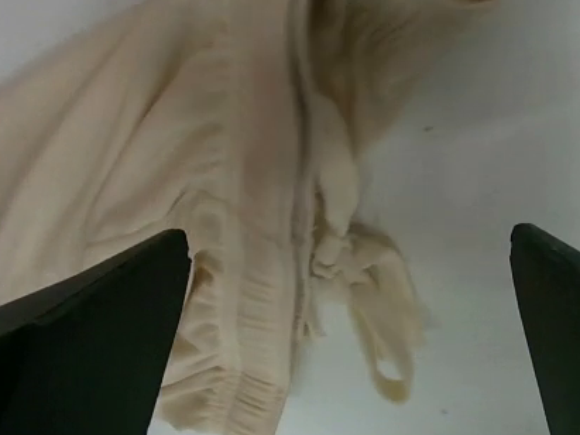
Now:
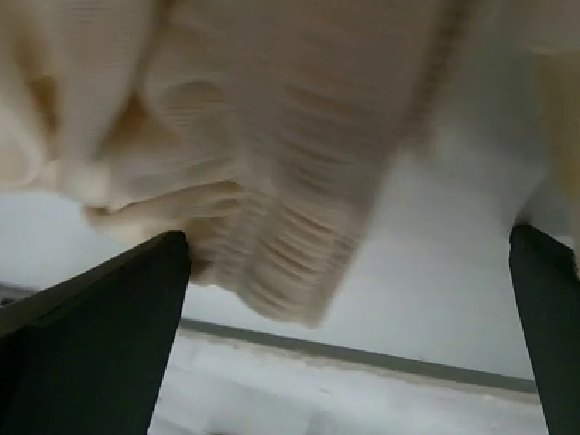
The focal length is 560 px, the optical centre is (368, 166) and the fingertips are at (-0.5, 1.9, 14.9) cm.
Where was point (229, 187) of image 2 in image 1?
[217, 370]
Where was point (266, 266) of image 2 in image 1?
[239, 411]
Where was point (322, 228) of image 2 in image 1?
[268, 383]
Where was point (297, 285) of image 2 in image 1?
[257, 420]
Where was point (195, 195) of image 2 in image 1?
[198, 377]
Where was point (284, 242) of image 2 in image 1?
[248, 395]
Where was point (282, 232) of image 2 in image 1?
[247, 389]
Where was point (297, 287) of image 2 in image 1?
[257, 421]
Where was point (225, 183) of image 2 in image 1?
[215, 368]
